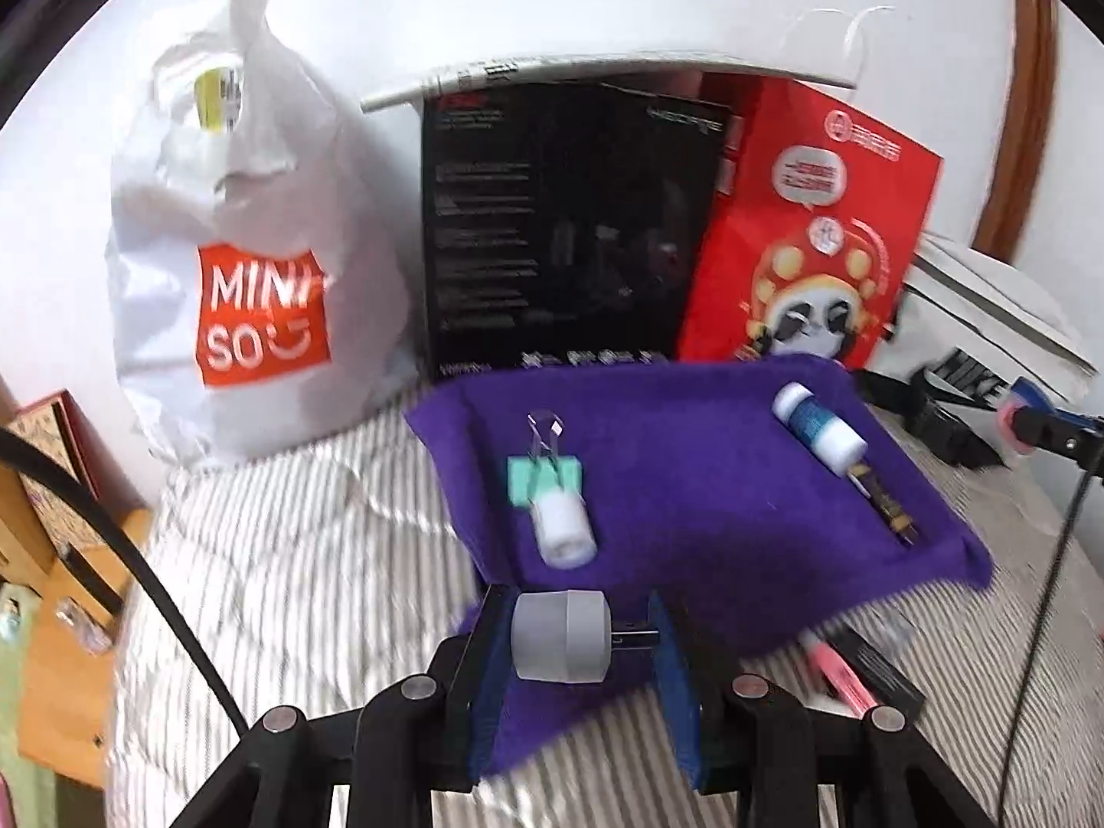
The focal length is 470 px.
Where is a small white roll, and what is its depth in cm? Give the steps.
Pixel: (557, 512)
Edges: (549, 490), (574, 568)
Span in pixels = √((574 - 549)² + (568 - 490)²) = 82 px
True span ≈ 4.4 cm
Distance from the camera = focal length × true span / span in pixels = 470 × 4.4 / 82 = 25.2 cm
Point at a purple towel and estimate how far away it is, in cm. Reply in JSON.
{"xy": [706, 501], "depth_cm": 29.8}
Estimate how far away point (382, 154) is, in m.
0.24
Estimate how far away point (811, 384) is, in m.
0.38
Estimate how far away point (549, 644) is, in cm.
10.3
